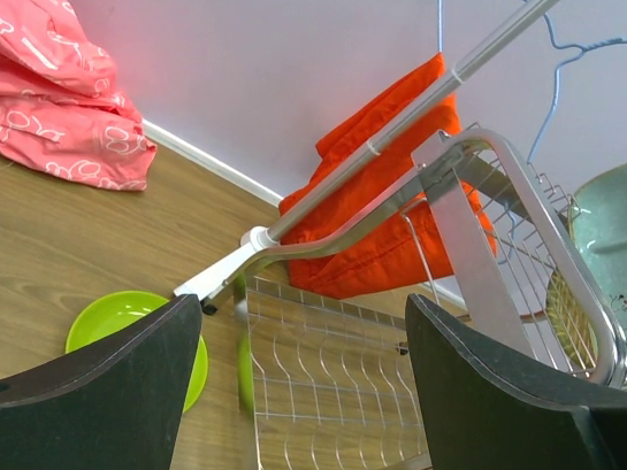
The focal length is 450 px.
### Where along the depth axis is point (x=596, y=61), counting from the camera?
About 0.649 m from the camera.

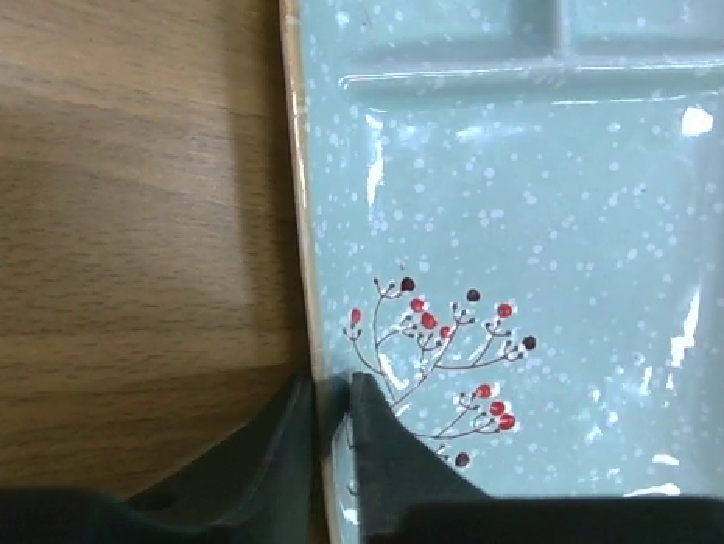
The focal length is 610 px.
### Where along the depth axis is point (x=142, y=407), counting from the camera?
About 0.133 m from the camera.

